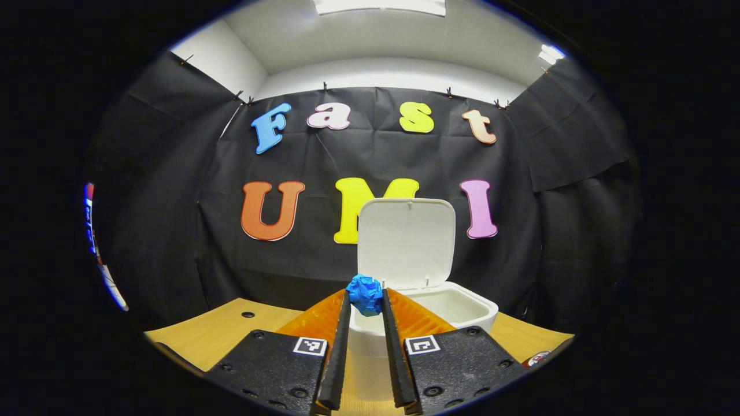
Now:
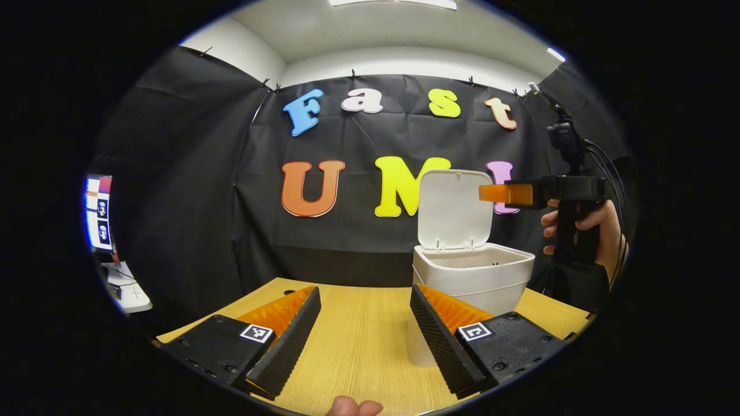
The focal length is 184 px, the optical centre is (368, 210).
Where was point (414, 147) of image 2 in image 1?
[380, 166]
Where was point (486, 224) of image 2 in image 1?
[445, 260]
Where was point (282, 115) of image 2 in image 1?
[249, 131]
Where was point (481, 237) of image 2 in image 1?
[440, 275]
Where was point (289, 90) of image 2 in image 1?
[260, 103]
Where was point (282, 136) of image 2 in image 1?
[247, 153]
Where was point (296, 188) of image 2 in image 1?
[256, 209]
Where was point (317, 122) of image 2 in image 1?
[281, 139]
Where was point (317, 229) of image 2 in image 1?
[275, 253]
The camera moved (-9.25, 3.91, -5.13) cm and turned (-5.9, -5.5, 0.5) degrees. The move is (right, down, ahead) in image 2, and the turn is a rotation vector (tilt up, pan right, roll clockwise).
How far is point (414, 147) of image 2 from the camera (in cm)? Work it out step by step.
Match in image 1: (380, 166)
Lens distortion: too large to triangulate
Depth by eye: about 77.3 cm
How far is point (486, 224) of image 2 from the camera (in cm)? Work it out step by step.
Match in image 1: (445, 260)
Lens distortion: too large to triangulate
Depth by eye: about 36.5 cm
